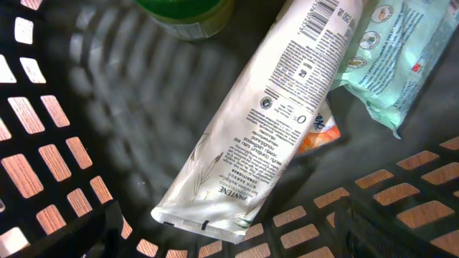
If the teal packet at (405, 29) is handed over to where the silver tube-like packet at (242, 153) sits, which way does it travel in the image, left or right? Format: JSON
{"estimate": "left"}
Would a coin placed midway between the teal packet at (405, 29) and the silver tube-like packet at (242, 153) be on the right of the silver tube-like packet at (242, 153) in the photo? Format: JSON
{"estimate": "yes"}
